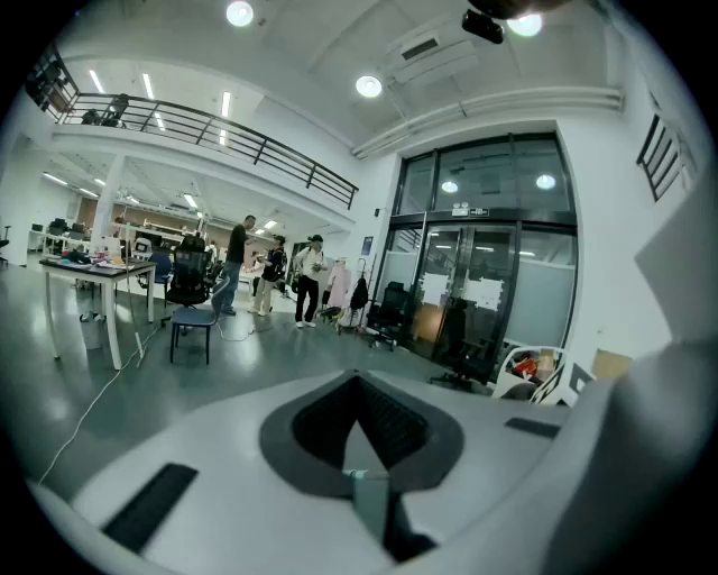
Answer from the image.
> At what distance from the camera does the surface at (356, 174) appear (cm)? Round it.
411 centimeters.
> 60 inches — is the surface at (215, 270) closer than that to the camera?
No.
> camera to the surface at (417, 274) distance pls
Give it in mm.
3116 millimeters.
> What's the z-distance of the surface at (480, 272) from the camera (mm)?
2343 millimeters.
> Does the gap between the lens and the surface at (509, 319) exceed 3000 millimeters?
No.
